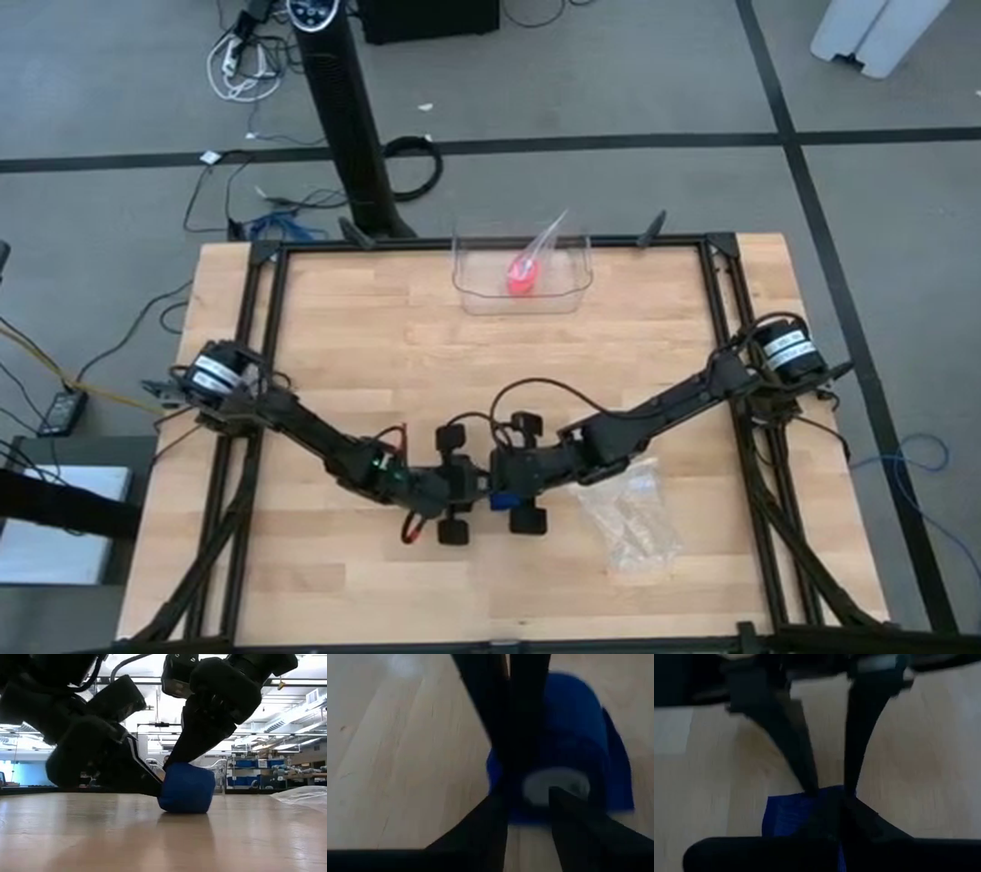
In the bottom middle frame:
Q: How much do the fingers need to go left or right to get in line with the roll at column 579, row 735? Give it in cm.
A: Right by 1.7 cm
